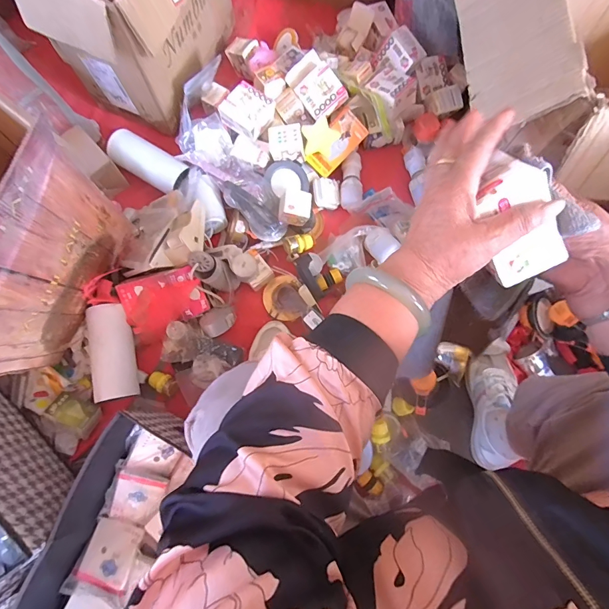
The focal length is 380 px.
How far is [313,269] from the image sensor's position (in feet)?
2.618

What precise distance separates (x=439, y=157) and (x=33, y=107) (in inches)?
31.92

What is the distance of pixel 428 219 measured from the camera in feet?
0.928

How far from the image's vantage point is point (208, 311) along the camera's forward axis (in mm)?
792

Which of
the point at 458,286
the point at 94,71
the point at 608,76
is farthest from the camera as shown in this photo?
the point at 608,76

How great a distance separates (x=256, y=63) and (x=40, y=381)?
798mm

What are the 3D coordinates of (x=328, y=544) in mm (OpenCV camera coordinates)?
(15, 145, 231)

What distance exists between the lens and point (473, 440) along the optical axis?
759 mm

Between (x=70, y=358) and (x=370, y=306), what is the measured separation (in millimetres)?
711

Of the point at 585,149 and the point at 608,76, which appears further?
the point at 608,76

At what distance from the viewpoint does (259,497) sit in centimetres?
21.7

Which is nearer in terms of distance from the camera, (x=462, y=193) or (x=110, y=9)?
(x=462, y=193)

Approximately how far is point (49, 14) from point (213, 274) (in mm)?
496

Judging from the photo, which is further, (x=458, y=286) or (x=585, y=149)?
(x=585, y=149)

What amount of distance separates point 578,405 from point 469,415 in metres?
0.399

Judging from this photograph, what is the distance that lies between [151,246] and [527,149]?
0.634 meters

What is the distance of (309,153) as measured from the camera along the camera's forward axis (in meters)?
0.806

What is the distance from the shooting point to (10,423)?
2.165 feet

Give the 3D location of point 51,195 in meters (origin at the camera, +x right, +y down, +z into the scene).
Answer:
(-0.303, -0.130, 0.458)

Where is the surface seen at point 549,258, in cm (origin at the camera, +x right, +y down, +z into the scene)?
(19.5, -3.7, 30.4)

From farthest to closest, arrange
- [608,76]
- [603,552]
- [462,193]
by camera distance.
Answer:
[608,76] > [462,193] > [603,552]

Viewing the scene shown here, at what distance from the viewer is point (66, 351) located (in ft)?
2.472

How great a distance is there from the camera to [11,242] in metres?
0.406
